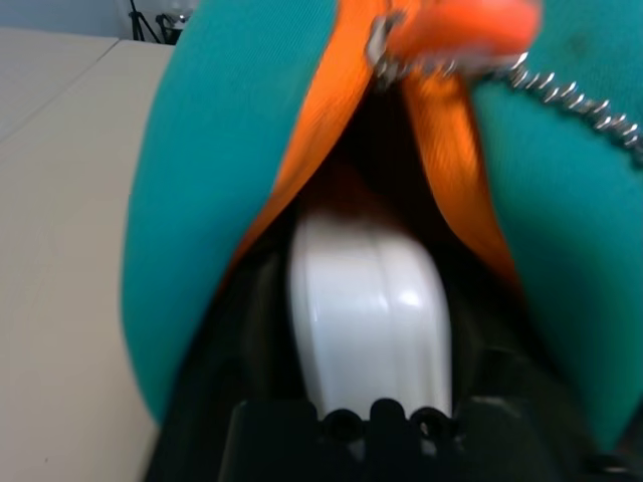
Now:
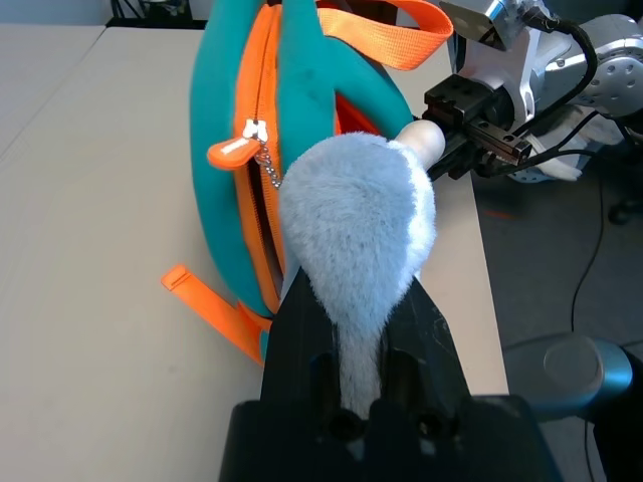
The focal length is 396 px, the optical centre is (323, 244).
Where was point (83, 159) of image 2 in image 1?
[74, 179]
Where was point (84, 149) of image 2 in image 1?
[77, 166]
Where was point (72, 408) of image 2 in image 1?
out of view
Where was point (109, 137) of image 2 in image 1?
[111, 154]
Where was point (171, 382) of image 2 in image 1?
out of view
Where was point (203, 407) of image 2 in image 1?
out of view
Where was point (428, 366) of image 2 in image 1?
on the gripper
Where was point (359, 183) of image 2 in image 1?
out of view
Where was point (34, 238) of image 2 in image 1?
out of view
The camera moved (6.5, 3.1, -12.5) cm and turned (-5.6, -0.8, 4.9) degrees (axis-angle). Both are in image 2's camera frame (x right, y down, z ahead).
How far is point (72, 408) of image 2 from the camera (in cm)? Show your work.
Same point in image 1: out of view, so can't triangulate
Depth by eye ≈ 32.2 cm
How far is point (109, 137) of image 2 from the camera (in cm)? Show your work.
Same point in image 1: (111, 154)
Lens distortion: small
With the camera's turn undone = (111, 154) rotated by (5.6, 0.8, -4.9) degrees = (104, 132)
Shift in x = 104 - 109 = -5 px, too small to triangulate
Depth by eye ≈ 52.0 cm
